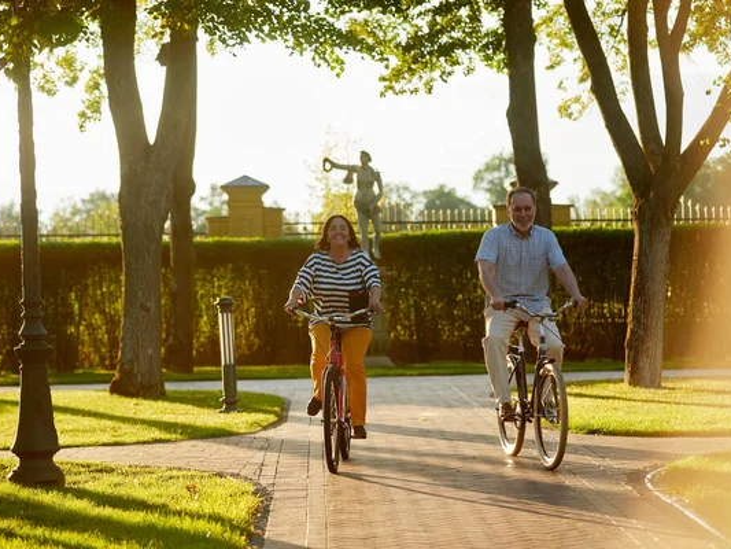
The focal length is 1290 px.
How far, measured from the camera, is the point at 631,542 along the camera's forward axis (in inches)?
262

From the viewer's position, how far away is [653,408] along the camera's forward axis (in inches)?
547

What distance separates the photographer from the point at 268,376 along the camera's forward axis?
74.6 ft

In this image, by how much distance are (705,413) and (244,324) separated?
46.7ft

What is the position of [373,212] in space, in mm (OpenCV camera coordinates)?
(150, -1137, 23489)

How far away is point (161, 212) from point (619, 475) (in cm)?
955

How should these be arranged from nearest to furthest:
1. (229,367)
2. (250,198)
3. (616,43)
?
(229,367) < (616,43) < (250,198)

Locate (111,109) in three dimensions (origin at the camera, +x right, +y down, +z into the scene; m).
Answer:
(-3.35, -2.18, 16.95)

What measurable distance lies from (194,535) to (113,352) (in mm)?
19179

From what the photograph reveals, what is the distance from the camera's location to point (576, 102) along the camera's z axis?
20.9m

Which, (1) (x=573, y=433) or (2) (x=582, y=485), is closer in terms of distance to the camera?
(2) (x=582, y=485)

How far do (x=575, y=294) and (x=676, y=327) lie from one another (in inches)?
668

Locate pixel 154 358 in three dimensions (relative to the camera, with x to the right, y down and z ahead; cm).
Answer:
(-282, 113, 1720)

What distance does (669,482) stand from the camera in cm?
850

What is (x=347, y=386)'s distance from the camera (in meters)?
9.88

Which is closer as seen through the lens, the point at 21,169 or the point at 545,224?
the point at 21,169

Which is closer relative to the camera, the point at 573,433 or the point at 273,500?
the point at 273,500

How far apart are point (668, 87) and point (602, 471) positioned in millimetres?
8631

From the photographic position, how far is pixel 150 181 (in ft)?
55.4

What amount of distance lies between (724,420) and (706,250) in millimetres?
13157

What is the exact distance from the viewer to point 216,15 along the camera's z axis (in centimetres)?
1537

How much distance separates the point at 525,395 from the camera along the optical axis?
961 centimetres

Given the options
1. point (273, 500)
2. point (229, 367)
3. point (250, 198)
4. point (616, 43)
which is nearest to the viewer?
point (273, 500)
